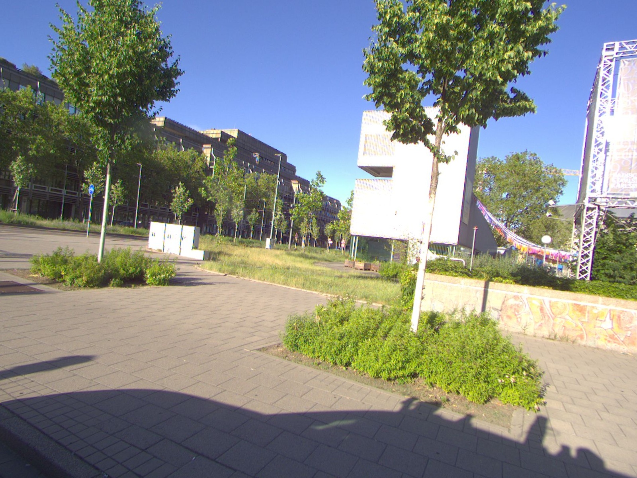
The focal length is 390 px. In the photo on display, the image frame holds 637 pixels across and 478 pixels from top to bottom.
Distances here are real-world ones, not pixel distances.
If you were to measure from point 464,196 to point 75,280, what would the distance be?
30.0 meters

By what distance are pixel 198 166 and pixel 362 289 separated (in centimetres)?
7384

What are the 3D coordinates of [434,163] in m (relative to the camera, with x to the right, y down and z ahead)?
(1.56, -0.98, 5.34)

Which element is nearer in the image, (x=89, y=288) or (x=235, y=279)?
(x=89, y=288)

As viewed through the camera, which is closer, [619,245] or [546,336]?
[546,336]

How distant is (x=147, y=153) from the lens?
30.0 ft

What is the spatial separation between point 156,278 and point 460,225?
2790cm

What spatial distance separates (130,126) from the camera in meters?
8.95

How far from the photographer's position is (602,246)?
14227 millimetres

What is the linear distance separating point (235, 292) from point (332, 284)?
3786mm

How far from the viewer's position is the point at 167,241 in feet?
64.2

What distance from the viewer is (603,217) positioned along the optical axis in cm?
1442

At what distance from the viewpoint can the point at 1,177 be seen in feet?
195

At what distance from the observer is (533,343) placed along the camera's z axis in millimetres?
7115

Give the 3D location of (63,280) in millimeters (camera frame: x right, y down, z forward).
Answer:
(-5011, 780, 7621)

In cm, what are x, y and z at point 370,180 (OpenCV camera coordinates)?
(468, -501, 3545)

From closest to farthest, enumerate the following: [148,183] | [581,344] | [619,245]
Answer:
[581,344] → [619,245] → [148,183]

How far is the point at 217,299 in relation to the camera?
7.81 metres

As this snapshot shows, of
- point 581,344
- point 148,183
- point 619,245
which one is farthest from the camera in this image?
point 148,183

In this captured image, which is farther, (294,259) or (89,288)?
(294,259)

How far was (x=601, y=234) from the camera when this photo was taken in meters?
15.0

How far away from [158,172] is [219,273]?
220 ft

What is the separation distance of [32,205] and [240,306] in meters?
73.3
